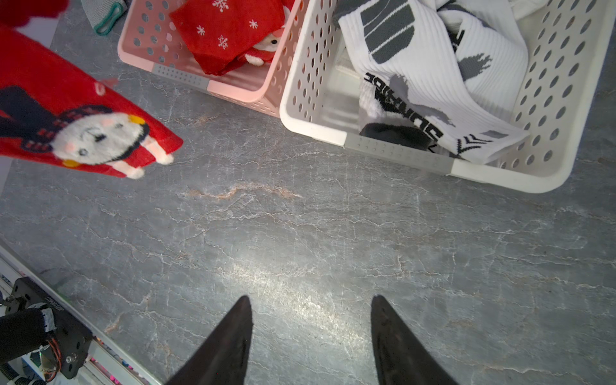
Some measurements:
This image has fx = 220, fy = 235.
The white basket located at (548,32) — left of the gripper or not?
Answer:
nope
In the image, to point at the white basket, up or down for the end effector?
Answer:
up
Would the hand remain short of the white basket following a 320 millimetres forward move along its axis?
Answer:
nope
